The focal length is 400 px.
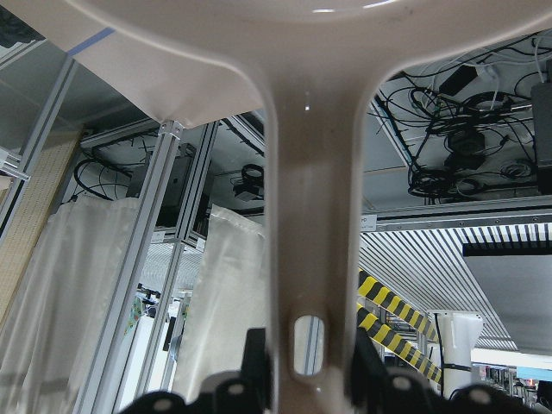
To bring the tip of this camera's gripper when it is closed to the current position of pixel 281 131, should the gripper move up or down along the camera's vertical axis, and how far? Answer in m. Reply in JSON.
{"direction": "up", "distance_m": 0.080}

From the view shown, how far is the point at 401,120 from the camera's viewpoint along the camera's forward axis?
170.5 cm

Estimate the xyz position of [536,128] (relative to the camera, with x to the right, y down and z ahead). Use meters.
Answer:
(0.820, -0.253, 1.258)

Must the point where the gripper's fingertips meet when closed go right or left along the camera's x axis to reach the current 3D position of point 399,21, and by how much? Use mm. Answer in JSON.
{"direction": "right", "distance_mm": 25}

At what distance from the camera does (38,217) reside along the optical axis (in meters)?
2.177

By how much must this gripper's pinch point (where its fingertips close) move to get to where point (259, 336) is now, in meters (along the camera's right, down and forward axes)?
(-0.019, -0.010, -0.013)

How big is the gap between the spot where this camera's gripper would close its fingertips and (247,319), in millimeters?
1724

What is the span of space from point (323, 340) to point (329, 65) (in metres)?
0.085

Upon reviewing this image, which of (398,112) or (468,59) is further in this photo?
(398,112)

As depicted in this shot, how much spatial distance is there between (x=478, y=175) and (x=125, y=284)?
1861 mm

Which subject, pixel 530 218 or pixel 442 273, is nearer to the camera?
pixel 530 218

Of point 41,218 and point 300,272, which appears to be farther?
point 41,218

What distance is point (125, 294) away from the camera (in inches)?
25.20

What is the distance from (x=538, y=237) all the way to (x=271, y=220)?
1.087 metres

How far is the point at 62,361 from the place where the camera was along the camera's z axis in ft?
5.470

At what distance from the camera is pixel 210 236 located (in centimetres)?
167.4

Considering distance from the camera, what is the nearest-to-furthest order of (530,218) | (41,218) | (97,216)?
(530,218), (97,216), (41,218)

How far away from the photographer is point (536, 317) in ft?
5.414

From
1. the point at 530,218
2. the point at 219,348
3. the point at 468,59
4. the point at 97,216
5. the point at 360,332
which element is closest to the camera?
the point at 360,332

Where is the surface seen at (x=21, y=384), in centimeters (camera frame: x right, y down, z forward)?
(-108.3, 74.7, 168.6)

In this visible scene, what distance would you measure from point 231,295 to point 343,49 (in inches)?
67.18

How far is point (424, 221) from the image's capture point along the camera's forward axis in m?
1.054

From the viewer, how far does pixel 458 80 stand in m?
1.446

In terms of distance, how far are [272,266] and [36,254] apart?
226.2cm

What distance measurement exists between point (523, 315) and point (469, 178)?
710 mm

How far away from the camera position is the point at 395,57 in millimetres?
115

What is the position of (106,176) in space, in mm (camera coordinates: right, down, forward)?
(-1087, -204, 2549)
